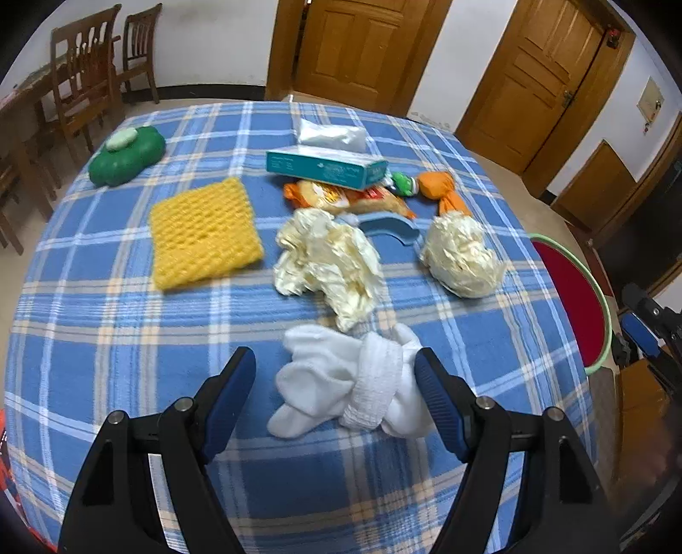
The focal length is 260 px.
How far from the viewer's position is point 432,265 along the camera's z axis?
18.1 cm

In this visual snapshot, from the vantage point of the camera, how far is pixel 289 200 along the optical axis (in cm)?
20.7

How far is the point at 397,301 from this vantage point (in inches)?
6.94

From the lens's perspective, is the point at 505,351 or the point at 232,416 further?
the point at 505,351

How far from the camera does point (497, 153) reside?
1711 mm

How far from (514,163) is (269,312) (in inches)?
97.93

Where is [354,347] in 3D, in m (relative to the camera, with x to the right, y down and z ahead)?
(0.008, 0.030, 0.117)

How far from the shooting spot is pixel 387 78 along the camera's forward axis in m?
1.414

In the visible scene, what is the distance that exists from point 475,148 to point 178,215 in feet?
7.395

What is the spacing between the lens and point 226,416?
0.076 metres

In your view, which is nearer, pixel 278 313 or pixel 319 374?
pixel 319 374

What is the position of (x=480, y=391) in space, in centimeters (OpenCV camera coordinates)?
(9.9, 7.6, 15.1)

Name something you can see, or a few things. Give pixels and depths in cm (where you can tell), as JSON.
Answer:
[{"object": "white socks", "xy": [353, 383], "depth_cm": 10.9}, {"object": "plaid tablecloth", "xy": [106, 341]}]

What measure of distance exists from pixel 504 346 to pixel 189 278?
0.230m

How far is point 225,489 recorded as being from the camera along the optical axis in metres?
0.095

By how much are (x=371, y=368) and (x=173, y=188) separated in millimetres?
219

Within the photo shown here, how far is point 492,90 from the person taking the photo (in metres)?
1.266

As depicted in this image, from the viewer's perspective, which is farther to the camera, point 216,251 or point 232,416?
point 216,251
